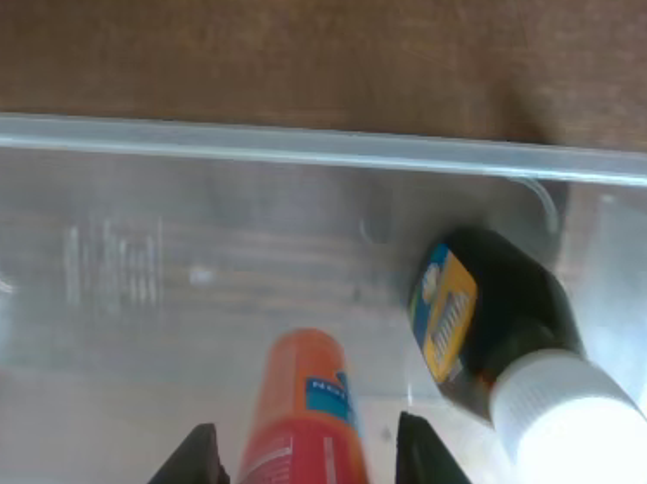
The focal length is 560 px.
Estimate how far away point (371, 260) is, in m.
0.233
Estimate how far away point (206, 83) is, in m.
0.218
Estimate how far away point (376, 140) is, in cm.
22.0
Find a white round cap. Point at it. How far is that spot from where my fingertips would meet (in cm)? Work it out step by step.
Where the fingertips would meet: at (282, 454), depth ≈ 9.5 cm
White round cap: at (571, 426), depth ≈ 11.9 cm
Forward = object depth − fingertip depth = 11.9 − 9.5 = 2.4 cm
Right of the fingertips ≈ 6.2 cm
Down from the fingertips ≈ 0.3 cm
Straight-line distance = √(forward² + right² + down²) = √(2.4² + 6.2² + 0.3²) = 6.7 cm
